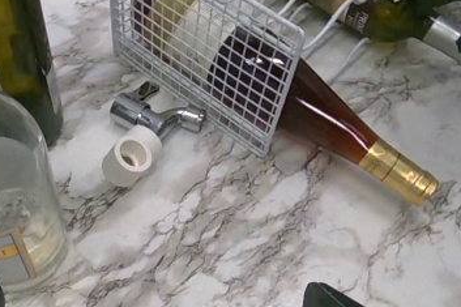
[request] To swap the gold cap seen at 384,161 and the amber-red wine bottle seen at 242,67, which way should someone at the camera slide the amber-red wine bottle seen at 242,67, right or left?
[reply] right
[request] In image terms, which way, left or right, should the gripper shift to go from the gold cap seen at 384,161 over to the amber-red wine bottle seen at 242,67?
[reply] left
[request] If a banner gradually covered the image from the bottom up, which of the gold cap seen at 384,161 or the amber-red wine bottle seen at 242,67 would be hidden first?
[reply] the gold cap
